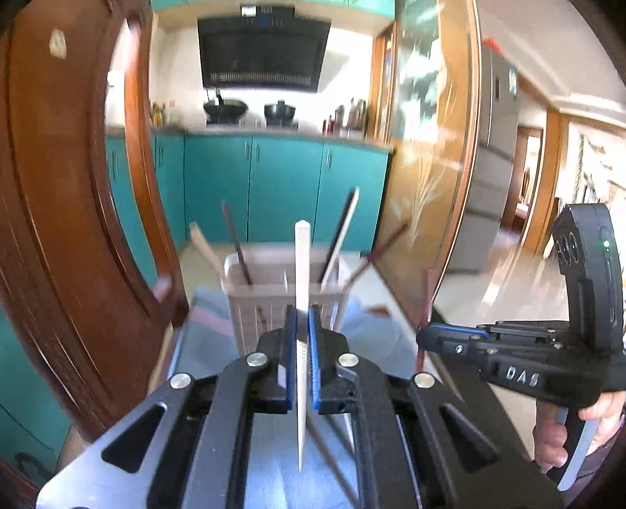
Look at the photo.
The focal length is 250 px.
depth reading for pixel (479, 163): 1.29 m
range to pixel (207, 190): 1.35 m
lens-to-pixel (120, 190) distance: 0.66 m
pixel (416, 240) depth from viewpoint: 1.13 m
